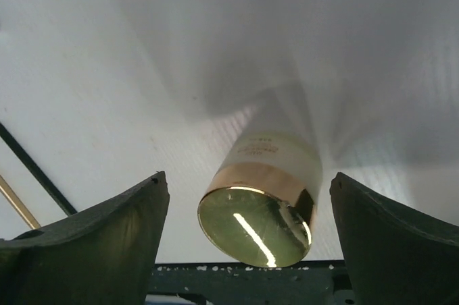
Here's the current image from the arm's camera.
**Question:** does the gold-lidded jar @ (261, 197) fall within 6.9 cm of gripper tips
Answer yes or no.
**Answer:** yes

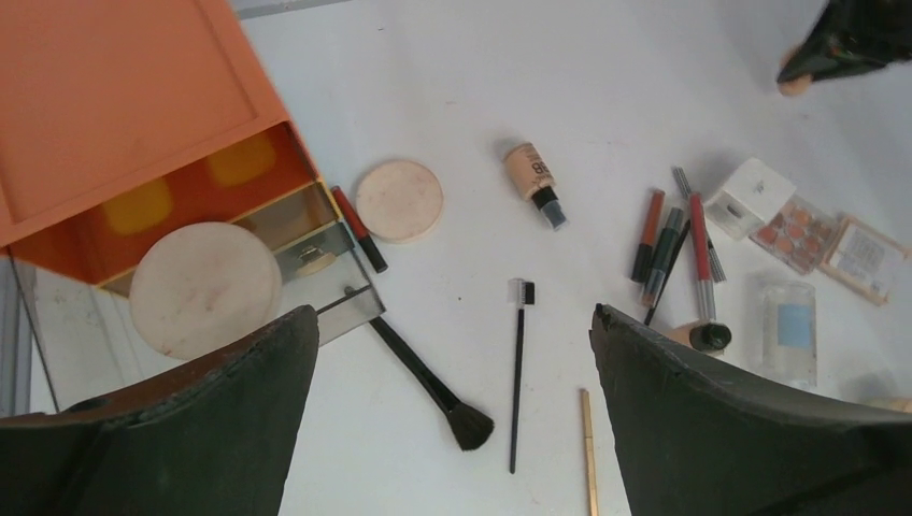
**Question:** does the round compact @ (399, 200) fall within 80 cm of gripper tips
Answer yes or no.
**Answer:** yes

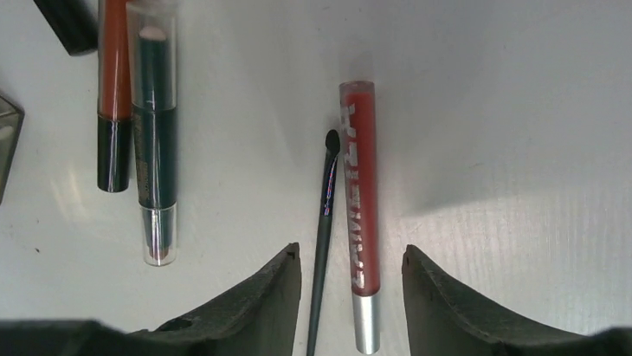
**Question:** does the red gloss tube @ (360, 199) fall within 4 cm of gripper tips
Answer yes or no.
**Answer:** yes

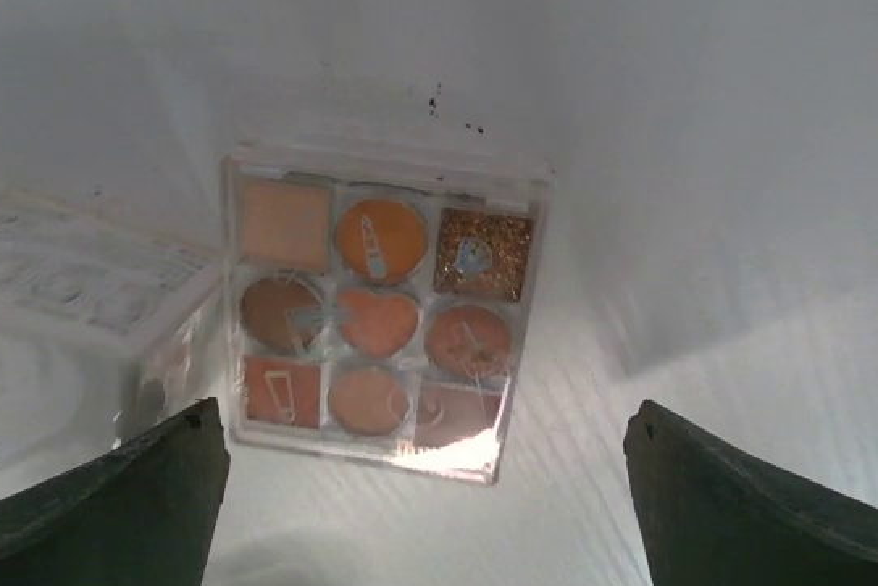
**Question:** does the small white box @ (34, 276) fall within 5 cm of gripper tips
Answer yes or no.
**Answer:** no

